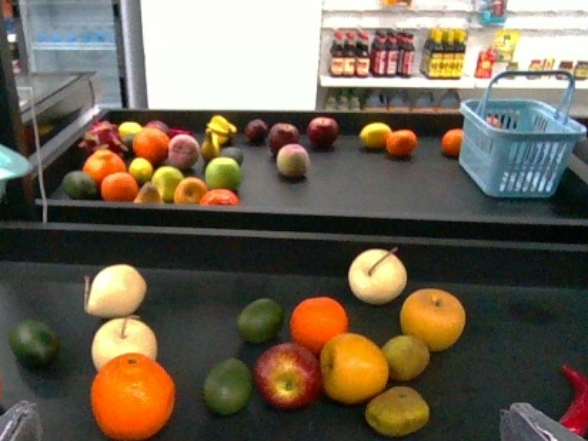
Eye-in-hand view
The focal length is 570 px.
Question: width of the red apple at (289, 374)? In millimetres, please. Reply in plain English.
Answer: Measured across, the red apple at (289, 374) comes to 78 millimetres.

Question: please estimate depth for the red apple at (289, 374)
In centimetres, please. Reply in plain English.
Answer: The distance between the lens and the red apple at (289, 374) is 66.3 centimetres.

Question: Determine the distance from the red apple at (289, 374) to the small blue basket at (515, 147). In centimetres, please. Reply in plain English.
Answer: The small blue basket at (515, 147) lies at a distance from the red apple at (289, 374) of about 89.6 centimetres.

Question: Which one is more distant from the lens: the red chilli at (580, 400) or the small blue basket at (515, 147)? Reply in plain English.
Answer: Of the red chilli at (580, 400) and the small blue basket at (515, 147), the one farther from the camera is the small blue basket.

